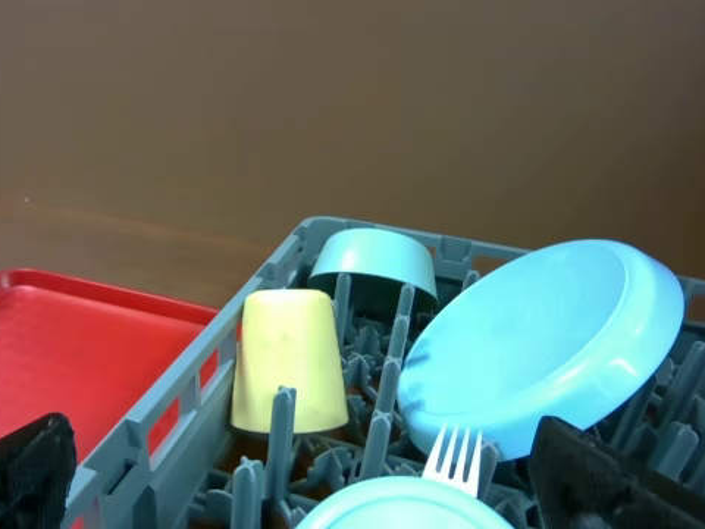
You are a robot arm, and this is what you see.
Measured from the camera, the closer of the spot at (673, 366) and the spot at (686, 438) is the spot at (686, 438).
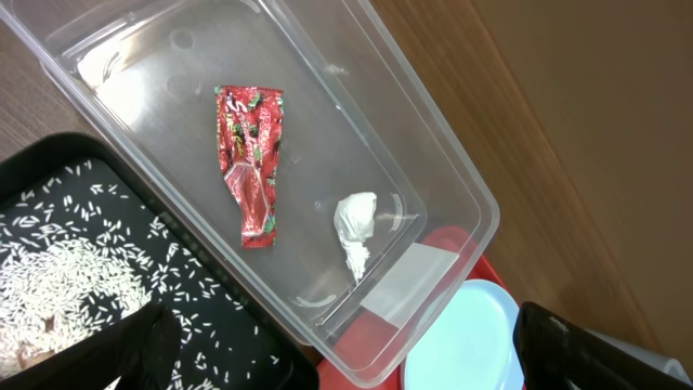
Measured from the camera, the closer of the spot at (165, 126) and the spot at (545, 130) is the spot at (165, 126).
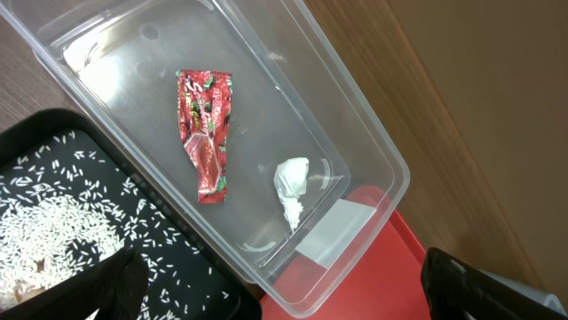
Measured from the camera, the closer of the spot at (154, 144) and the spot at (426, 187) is the spot at (154, 144).
